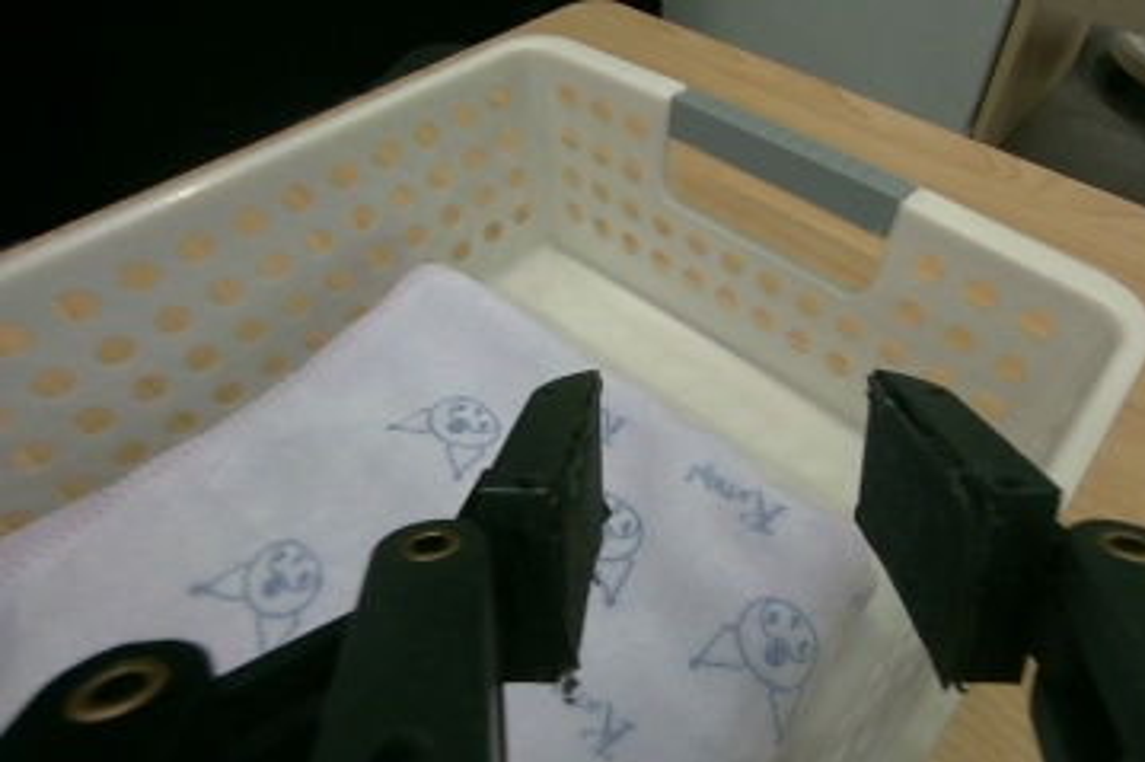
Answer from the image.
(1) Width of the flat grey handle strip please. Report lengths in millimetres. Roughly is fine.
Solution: 15 mm
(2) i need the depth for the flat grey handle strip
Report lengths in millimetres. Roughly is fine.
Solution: 193 mm
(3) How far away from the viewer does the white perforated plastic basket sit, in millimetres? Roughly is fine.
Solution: 169 mm
